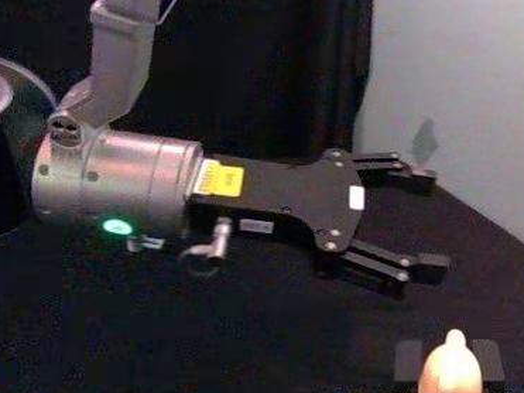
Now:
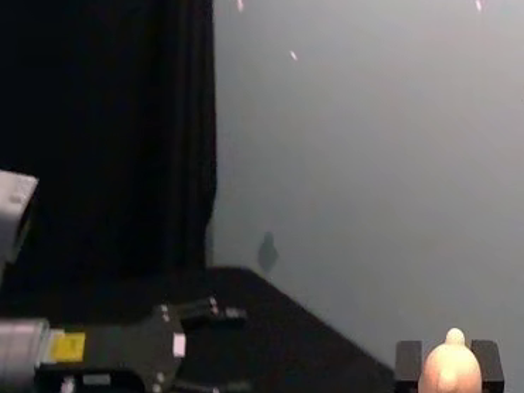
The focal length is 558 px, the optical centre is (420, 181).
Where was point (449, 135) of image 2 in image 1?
out of view
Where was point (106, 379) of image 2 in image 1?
[268, 227]
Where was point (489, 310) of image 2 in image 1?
out of view
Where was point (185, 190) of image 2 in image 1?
[337, 71]
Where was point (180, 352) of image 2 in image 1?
[357, 208]
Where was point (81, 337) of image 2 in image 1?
[238, 172]
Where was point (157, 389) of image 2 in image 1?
[331, 246]
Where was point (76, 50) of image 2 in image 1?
out of view
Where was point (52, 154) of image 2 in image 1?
[206, 20]
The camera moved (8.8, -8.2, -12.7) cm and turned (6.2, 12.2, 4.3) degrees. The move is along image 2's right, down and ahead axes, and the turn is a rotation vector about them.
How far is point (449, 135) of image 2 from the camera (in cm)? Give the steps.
Same point in image 1: out of view, so can't triangulate
Estimated depth ~ 60.7 cm
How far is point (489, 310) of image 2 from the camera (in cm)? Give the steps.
Same point in image 1: out of view, so can't triangulate
Estimated depth ~ 58.2 cm
